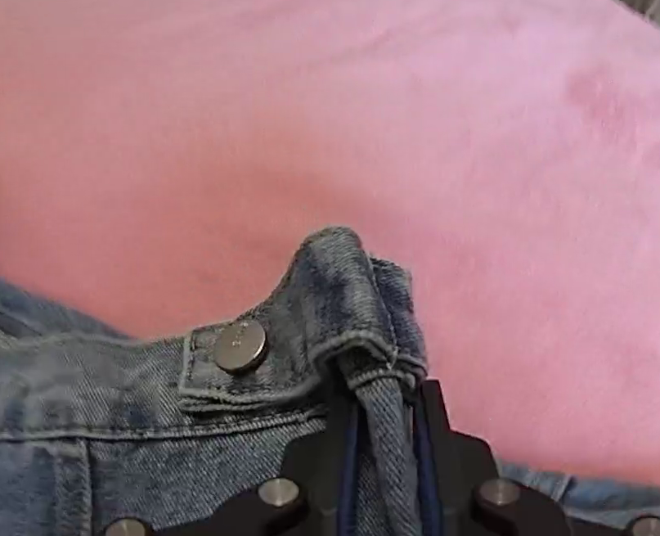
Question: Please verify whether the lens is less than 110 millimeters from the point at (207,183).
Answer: No.

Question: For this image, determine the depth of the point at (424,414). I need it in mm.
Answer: 101

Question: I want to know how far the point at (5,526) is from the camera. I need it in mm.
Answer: 103

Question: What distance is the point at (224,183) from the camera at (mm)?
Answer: 231

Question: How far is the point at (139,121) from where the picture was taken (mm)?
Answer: 281

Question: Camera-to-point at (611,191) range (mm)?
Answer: 226

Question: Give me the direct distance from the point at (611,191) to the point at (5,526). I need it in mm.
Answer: 287

